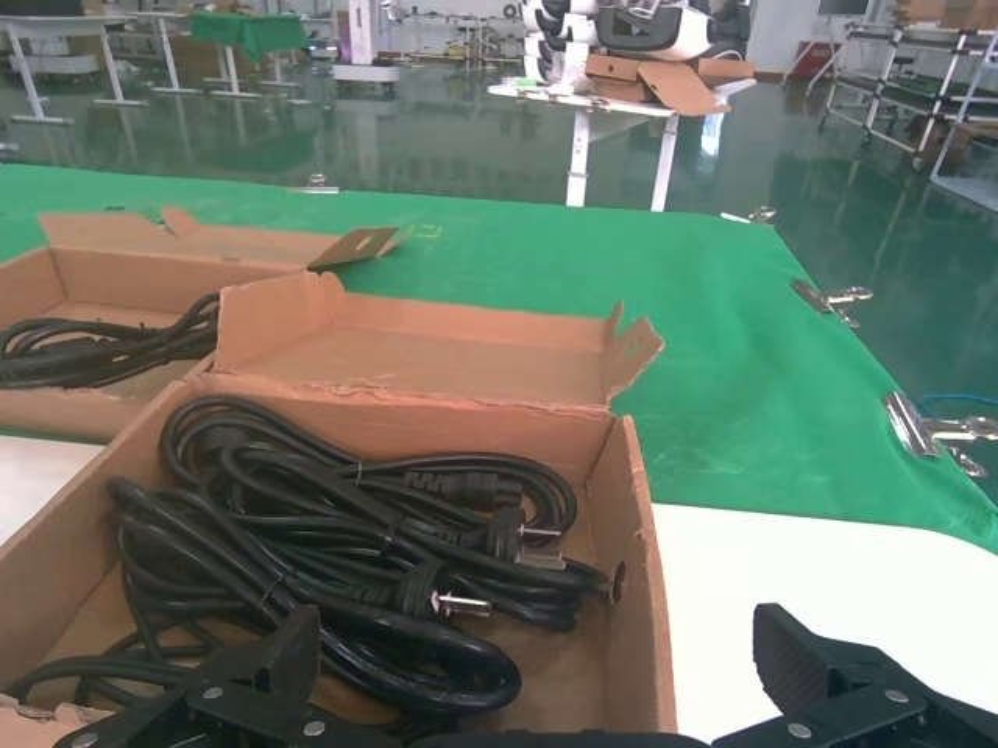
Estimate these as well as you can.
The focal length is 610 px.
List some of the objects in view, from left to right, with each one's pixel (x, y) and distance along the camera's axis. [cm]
1. black power cable: [36, 352], 34.5 cm
2. open cardboard box: [114, 267], 51.3 cm
3. green tablecloth: [256, 36], 473.0 cm
4. silver metal clip: [315, 183], 86.2 cm
5. open cardboard box: [368, 376], 40.7 cm
6. white table: [585, 105], 162.9 cm
7. open cardboard box: [683, 88], 160.7 cm
8. green tablecloth: [755, 399], 42.9 cm
9. silver metal clip: [831, 301], 56.3 cm
10. metal rack: [883, 94], 406.4 cm
11. silver metal clip: [920, 435], 39.2 cm
12. white table: [925, 599], 28.8 cm

